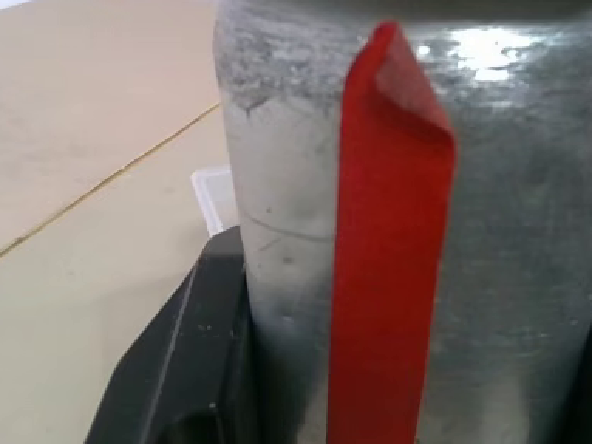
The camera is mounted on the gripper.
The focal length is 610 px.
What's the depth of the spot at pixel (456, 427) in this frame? 64 mm
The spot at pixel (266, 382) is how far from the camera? 71 mm
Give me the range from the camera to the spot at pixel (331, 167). 56 mm
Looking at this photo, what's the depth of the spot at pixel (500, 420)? 64 mm
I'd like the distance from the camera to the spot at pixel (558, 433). 71 mm
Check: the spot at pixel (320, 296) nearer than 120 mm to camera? yes
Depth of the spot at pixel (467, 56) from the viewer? 53 mm
